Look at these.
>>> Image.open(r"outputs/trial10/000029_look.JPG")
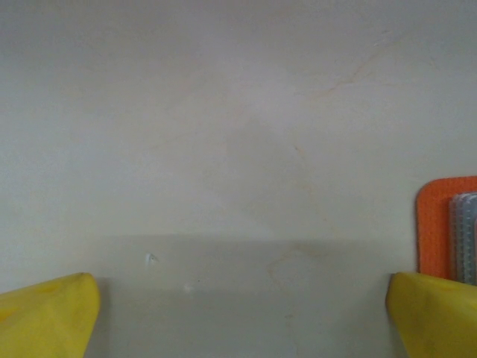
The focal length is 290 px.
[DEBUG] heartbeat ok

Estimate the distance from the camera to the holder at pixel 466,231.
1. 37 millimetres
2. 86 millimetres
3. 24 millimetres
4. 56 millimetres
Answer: 2. 86 millimetres
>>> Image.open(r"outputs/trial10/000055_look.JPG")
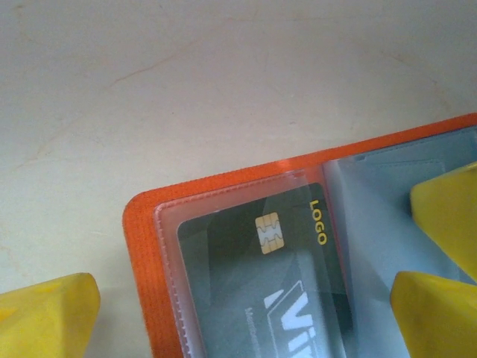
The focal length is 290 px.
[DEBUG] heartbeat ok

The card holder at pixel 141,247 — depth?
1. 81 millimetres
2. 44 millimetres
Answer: 1. 81 millimetres
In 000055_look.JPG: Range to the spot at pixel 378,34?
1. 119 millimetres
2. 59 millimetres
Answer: 1. 119 millimetres
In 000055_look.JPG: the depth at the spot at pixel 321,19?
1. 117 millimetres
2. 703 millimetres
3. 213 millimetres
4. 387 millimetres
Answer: 1. 117 millimetres
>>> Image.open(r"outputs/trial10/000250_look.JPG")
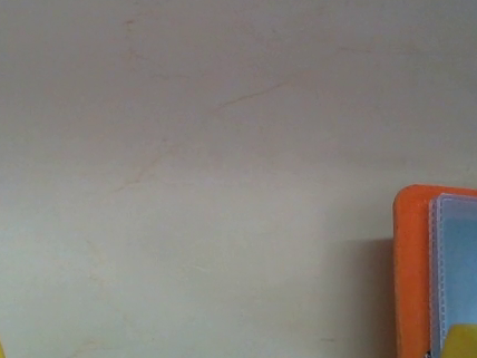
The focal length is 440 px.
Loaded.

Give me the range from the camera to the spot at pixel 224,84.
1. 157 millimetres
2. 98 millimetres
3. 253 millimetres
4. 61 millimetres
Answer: 1. 157 millimetres
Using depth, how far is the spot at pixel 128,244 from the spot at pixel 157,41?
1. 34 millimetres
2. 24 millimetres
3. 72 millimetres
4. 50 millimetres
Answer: 3. 72 millimetres
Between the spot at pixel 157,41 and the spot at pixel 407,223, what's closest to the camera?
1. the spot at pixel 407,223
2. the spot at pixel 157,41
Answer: 1. the spot at pixel 407,223
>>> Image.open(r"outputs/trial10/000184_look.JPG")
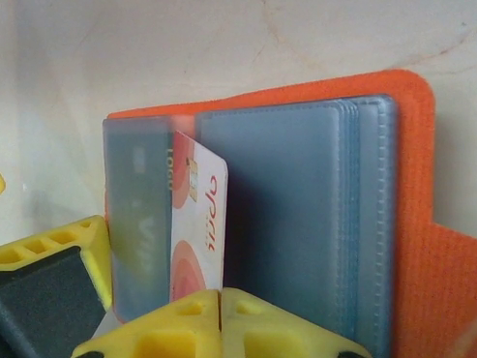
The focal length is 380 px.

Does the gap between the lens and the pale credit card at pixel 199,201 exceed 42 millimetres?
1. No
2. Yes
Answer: 2. Yes
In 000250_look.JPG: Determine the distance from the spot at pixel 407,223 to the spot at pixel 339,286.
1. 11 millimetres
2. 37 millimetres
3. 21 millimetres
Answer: 2. 37 millimetres
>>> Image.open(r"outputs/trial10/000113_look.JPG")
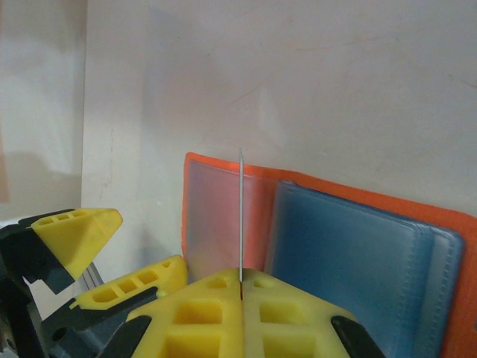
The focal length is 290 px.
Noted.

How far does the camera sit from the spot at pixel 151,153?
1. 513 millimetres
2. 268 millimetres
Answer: 2. 268 millimetres
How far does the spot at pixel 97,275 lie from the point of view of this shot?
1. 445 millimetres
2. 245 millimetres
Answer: 1. 445 millimetres
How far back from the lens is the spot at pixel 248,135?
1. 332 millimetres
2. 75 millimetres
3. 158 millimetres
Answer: 3. 158 millimetres
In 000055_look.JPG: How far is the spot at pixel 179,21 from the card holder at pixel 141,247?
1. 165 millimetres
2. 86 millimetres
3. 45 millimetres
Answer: 2. 86 millimetres
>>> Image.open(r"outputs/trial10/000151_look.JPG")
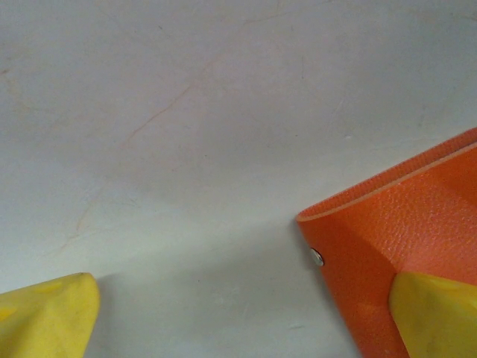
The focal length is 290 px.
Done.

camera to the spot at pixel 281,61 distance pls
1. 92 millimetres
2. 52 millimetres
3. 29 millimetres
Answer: 1. 92 millimetres
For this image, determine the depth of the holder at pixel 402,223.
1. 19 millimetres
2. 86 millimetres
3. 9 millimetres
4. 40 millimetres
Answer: 2. 86 millimetres
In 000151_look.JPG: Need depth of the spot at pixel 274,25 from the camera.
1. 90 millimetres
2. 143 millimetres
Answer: 1. 90 millimetres
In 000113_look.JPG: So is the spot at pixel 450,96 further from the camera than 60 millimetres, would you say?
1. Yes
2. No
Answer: 1. Yes
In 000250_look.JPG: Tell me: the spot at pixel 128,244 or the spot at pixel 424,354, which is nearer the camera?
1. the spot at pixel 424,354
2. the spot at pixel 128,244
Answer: 1. the spot at pixel 424,354
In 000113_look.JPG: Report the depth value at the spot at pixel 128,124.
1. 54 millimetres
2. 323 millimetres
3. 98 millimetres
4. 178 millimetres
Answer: 2. 323 millimetres
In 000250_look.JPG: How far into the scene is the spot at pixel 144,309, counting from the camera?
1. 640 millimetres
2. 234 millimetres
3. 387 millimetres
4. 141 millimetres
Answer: 4. 141 millimetres
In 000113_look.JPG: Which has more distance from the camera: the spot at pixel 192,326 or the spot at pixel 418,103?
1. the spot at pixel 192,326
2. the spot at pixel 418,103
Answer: 2. the spot at pixel 418,103
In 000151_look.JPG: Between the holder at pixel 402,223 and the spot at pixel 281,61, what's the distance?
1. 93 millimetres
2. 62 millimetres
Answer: 2. 62 millimetres
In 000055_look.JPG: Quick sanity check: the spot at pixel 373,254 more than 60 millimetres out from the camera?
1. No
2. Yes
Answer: 2. Yes
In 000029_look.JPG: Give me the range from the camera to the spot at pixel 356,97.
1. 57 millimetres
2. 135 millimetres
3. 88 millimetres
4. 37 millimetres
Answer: 3. 88 millimetres
